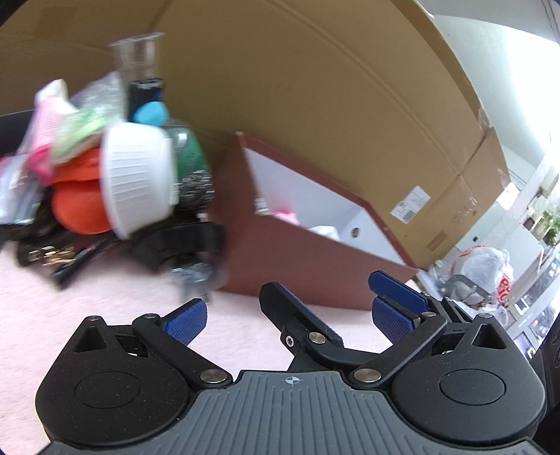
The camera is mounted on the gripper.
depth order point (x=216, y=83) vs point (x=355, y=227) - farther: point (x=355, y=227)
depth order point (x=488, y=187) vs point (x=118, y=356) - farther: point (x=488, y=187)
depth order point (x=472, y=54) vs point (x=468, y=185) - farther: point (x=472, y=54)
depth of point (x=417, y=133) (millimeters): 437
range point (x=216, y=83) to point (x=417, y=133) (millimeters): 374
